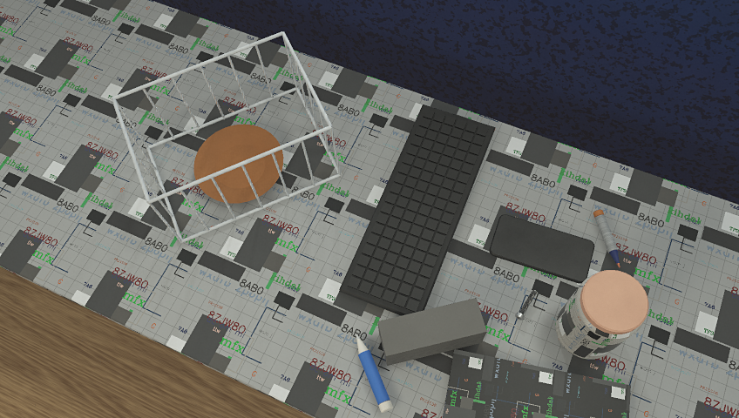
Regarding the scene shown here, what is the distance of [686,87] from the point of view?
42.68 inches

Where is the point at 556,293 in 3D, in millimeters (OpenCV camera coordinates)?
(281, 127, 976)

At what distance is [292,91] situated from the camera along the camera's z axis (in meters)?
1.149

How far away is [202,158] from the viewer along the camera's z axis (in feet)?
3.569

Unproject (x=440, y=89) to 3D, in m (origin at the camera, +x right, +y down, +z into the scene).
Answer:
(0.152, -0.257, 1.391)

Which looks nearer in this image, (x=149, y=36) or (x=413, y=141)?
(x=413, y=141)

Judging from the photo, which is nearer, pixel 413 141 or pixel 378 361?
pixel 378 361

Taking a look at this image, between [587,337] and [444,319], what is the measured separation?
0.190 m

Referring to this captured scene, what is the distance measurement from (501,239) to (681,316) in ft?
0.923

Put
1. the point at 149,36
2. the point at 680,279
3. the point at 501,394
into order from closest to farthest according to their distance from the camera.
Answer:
the point at 501,394 < the point at 680,279 < the point at 149,36

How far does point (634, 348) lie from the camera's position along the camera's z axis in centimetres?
93.6

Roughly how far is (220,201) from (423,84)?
56.6 centimetres

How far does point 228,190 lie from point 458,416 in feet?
1.661

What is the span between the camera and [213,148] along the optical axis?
3.602 ft

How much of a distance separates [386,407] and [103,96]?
0.744 metres

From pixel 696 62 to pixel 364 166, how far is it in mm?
554

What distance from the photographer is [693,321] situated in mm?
948

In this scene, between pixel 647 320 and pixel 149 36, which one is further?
pixel 149 36

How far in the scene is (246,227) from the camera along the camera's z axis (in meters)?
1.045

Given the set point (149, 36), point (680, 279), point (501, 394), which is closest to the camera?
point (501, 394)

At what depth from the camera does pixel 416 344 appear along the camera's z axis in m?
0.887

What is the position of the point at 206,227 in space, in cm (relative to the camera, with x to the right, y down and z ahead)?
(-25.9, 3.0, 102.9)

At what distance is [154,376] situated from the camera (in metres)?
1.631
